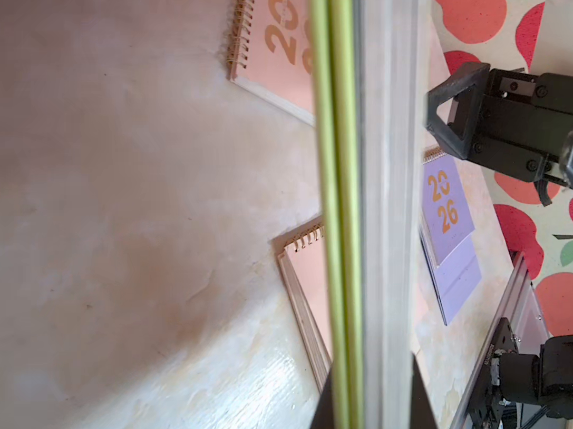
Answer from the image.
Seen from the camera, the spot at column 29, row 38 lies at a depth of 23.0 centimetres.
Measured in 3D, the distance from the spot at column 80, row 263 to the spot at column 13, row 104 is 8.9 centimetres.
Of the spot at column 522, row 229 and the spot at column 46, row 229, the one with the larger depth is the spot at column 522, row 229.
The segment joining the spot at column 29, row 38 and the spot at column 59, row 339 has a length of 15.9 centimetres.
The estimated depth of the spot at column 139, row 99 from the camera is 26.2 centimetres.
